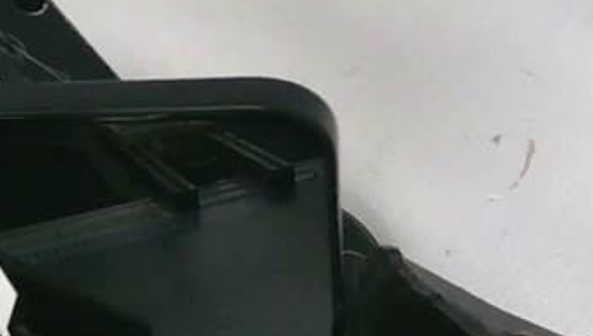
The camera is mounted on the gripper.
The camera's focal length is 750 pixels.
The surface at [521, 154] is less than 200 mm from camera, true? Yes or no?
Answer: no
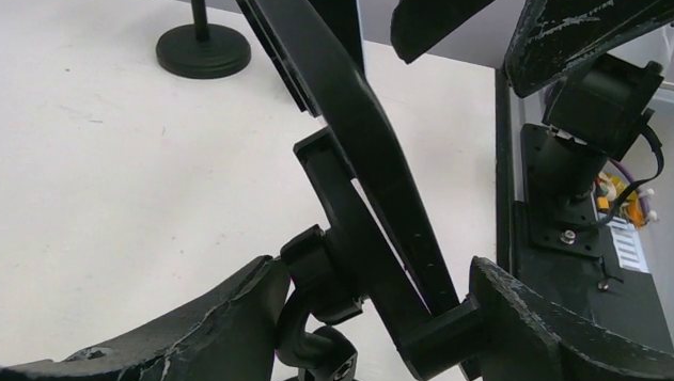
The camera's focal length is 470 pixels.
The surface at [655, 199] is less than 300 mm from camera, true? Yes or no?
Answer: no
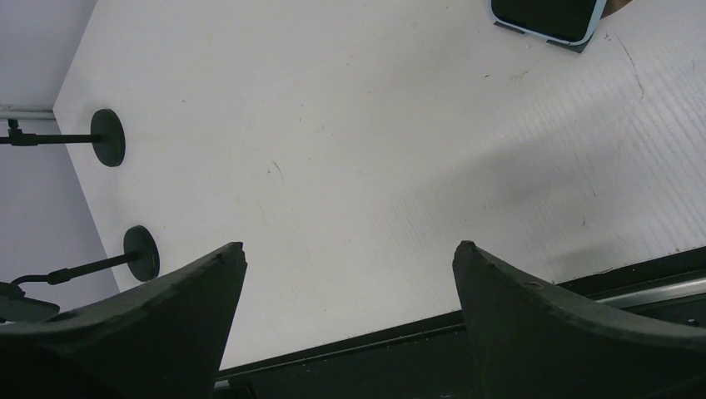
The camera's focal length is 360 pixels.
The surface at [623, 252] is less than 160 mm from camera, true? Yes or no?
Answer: no
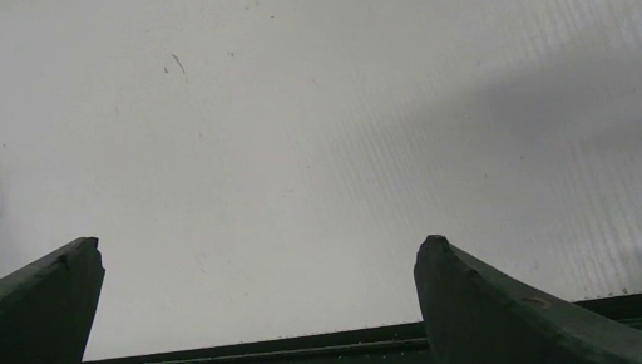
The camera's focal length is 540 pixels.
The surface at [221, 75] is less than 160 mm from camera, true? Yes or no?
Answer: no
